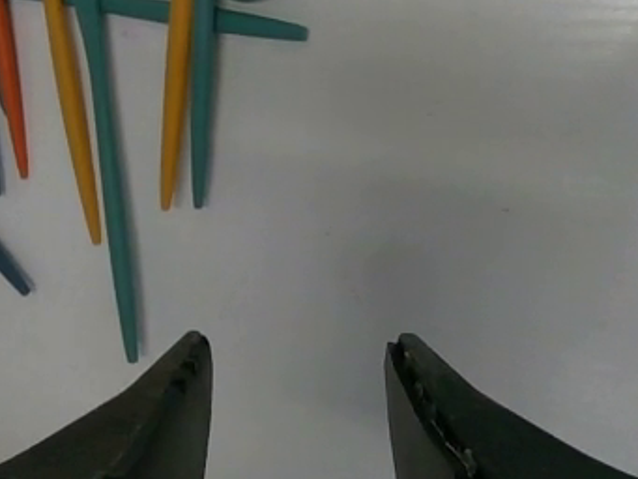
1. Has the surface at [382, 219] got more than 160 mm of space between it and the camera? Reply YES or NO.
YES
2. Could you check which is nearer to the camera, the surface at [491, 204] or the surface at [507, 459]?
surface at [507, 459]
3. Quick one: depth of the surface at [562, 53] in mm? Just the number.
217
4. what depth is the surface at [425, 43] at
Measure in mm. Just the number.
232
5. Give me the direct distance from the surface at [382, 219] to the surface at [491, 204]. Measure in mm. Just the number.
37
